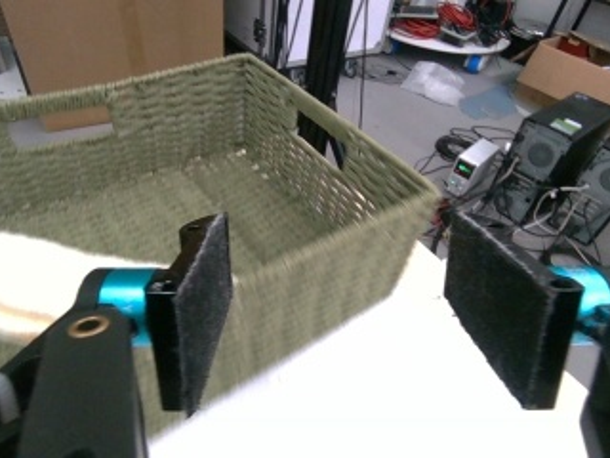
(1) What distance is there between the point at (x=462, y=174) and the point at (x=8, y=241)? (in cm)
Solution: about 144.8 cm
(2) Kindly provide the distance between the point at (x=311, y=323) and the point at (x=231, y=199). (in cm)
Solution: about 18.1 cm
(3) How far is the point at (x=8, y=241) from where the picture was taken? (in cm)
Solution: about 31.3 cm
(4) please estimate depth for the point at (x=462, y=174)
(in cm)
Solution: about 150.5 cm
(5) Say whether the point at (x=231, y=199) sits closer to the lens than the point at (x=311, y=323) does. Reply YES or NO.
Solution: NO
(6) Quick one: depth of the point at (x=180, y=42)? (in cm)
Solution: about 160.1 cm
